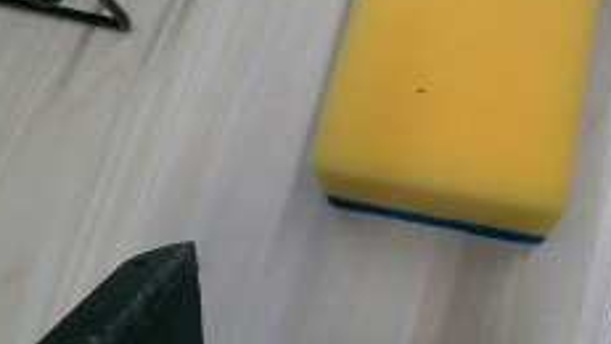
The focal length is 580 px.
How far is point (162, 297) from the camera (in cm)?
8.1
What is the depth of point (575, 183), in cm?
18.2
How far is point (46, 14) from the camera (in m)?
0.224
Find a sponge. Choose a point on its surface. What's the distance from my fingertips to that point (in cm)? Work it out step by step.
Where the fingertips would meet: at (409, 279), depth ≈ 11.4 cm
Sponge: at (461, 70), depth ≈ 15.8 cm
Ahead = object depth - fingertip depth = 15.8 - 11.4 = 4.4 cm
Right of the fingertips ≈ 1.8 cm
Down from the fingertips ≈ -5.5 cm
Total distance = √(ahead² + right² + down²) = √(4.4² + 1.8² + (-5.5)²) = 7.3 cm
